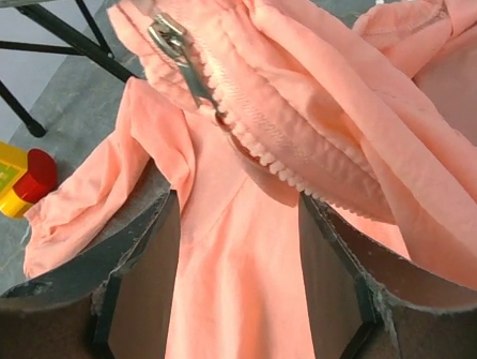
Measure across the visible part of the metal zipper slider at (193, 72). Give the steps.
True size: about 2.9 cm
Edges: (156, 16), (217, 108)
Apparent size = sqrt((217 - 156)^2 + (108 - 16)^2) = 110 px
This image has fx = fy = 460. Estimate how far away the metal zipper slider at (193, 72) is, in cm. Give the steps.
Distance = focal length * true size / apparent size = 460 * 2.9 / 110 = 12.1 cm
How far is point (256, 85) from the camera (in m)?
0.117
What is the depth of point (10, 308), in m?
0.043
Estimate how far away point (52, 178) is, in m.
0.556
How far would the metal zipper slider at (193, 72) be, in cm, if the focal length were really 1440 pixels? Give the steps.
Distance = focal length * true size / apparent size = 1440 * 2.9 / 110 = 38.0 cm
